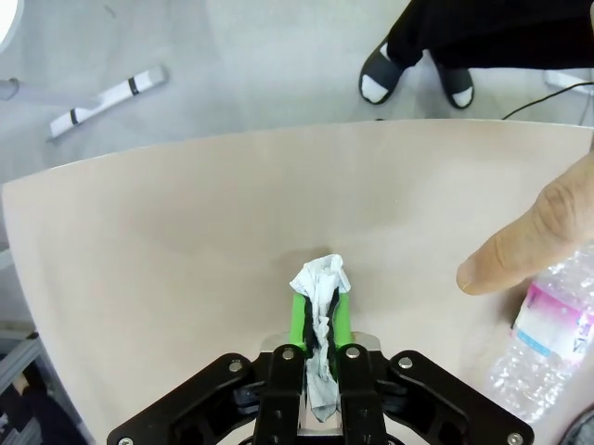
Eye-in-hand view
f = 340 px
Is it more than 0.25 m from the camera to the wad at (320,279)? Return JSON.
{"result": false}
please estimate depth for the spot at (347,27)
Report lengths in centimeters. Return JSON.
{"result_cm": 91.4}
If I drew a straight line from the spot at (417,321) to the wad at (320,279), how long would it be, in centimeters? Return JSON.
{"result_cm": 7.3}
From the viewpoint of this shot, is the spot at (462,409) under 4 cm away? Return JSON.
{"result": false}
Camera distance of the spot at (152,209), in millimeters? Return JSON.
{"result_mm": 156}
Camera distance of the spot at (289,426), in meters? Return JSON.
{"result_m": 0.074}
